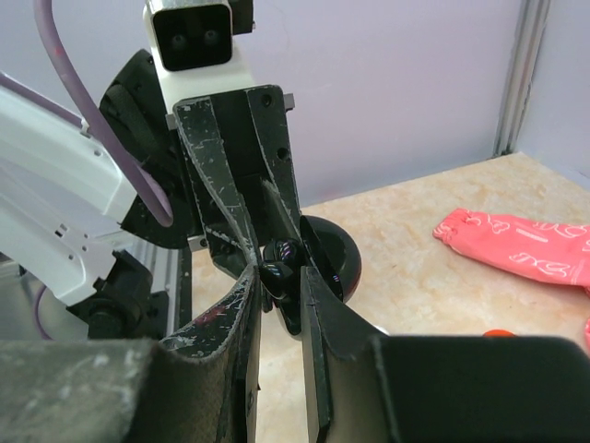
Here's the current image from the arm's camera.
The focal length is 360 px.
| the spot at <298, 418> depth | 0.400 m. |
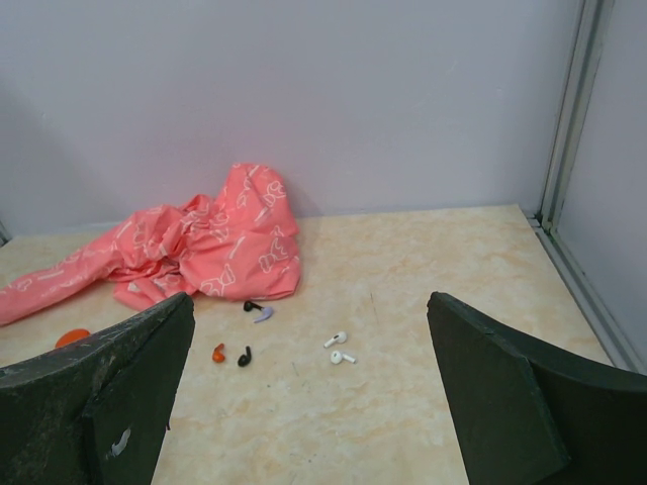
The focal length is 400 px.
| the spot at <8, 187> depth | 0.865 m. |
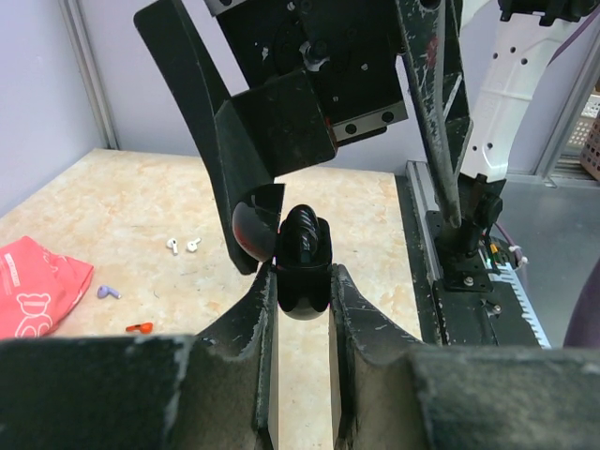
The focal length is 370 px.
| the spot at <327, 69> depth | 0.181 m. |
